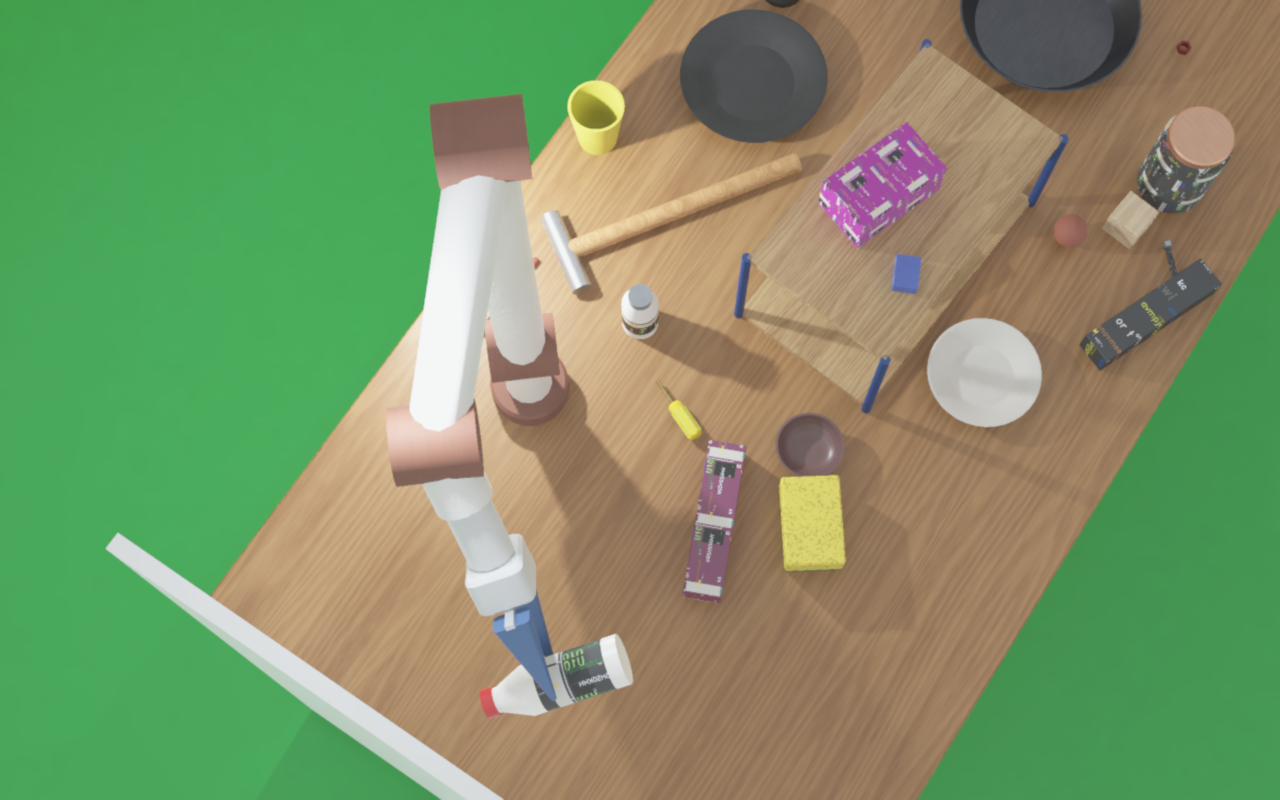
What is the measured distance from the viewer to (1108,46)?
2.453 metres

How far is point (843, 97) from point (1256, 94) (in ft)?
1.794

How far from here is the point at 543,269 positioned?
7.759ft

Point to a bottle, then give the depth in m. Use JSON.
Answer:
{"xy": [640, 312], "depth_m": 2.262}

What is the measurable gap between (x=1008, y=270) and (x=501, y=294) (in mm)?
773

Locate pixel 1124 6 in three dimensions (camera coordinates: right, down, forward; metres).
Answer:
(0.644, -0.523, 2.448)

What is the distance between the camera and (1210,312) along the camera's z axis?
92.35 inches

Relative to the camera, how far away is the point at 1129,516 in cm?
317.1

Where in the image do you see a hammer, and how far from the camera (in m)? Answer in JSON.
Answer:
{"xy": [653, 218], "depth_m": 2.359}

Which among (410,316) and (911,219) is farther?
(410,316)

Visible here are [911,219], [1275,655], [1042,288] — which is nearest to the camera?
[911,219]

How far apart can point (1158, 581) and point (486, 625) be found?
1.404 meters

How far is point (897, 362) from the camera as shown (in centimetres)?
231.6

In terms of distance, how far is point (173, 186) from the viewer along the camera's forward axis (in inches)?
132.15

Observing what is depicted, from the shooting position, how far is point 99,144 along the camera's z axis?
3382 millimetres

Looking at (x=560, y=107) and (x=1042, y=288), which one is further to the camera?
(x=560, y=107)

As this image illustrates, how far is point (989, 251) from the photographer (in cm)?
236.0

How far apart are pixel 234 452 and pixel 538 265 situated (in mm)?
1053

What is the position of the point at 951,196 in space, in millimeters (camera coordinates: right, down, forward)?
(369, -241, 2182)
